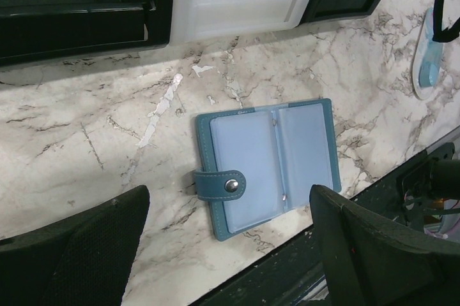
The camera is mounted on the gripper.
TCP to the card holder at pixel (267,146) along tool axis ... 0.08 meters.
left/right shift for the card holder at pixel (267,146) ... 0.03 meters to the right.
